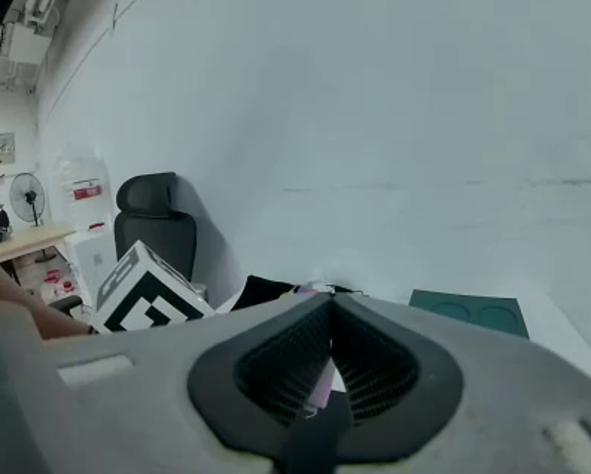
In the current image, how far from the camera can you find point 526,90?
0.261 m

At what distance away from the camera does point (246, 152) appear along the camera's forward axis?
0.585 m

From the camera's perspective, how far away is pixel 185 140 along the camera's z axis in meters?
0.671

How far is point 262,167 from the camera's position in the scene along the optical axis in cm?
57.4

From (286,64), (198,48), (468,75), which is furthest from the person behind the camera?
(198,48)

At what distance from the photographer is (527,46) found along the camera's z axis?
0.714 feet

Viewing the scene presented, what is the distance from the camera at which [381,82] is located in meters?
0.403

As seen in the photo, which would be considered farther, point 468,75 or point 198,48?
point 198,48

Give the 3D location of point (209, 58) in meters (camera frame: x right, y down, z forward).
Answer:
(-0.307, -0.553, 0.577)

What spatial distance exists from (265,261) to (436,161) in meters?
0.501

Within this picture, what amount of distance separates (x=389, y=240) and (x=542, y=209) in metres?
0.372

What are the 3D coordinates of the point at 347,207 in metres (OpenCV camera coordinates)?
(0.120, -0.065, 0.508)

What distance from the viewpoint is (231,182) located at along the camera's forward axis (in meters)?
0.626

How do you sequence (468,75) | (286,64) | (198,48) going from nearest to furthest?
(468,75) < (286,64) < (198,48)

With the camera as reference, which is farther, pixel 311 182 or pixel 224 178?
pixel 224 178

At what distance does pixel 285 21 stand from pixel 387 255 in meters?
0.694

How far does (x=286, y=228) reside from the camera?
0.584 meters

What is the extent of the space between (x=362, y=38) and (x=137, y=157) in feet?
2.983

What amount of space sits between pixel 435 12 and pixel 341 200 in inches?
20.60

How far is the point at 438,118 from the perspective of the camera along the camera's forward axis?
0.375m

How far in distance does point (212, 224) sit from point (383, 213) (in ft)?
1.637

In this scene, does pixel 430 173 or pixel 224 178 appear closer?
pixel 430 173

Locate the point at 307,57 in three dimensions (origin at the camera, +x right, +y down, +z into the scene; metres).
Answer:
(0.015, -0.452, 0.458)
